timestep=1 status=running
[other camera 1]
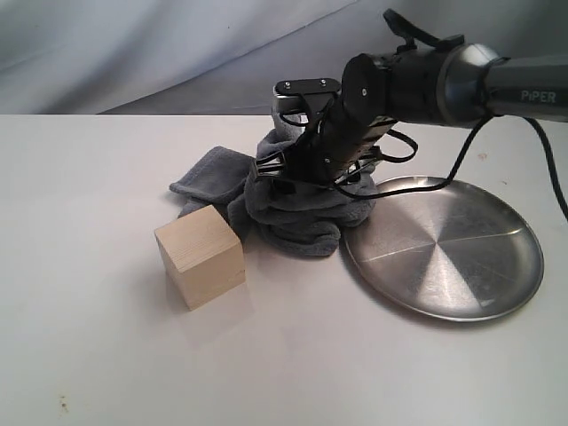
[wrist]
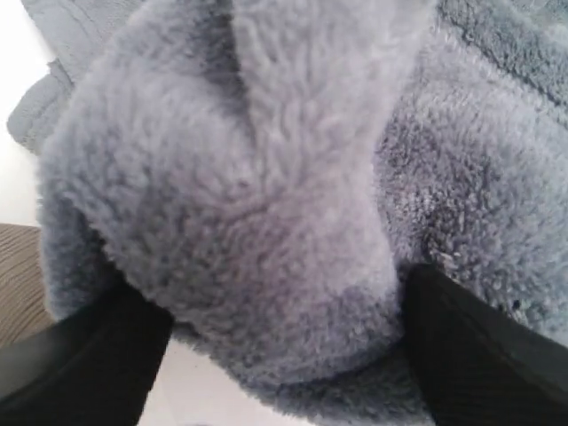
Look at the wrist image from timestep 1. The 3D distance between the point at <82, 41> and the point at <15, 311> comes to one hundred forty millimetres.
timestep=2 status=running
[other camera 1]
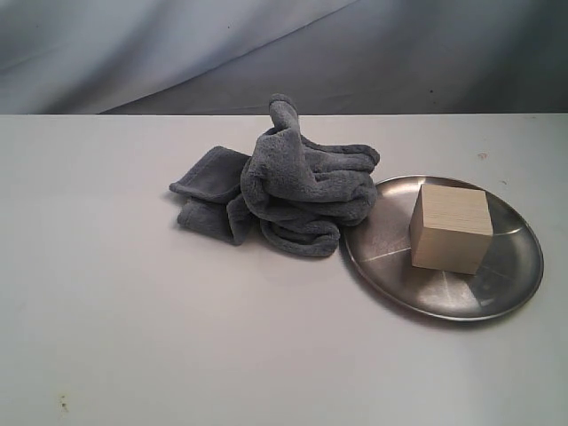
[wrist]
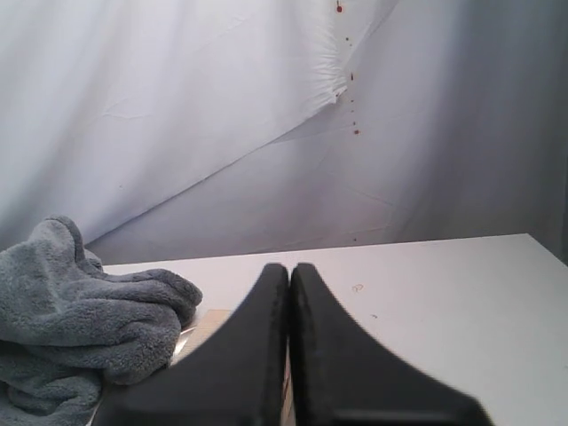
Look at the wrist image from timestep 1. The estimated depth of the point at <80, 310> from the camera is eighty-eight millimetres.
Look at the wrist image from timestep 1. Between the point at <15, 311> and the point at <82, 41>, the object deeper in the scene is the point at <82, 41>.
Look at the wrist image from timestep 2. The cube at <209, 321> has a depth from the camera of four hundred three millimetres.
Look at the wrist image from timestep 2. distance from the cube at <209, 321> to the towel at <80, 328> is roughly one hundred twenty-three millimetres
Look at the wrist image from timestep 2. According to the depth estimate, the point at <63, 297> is four hundred fifty-six millimetres from the camera.
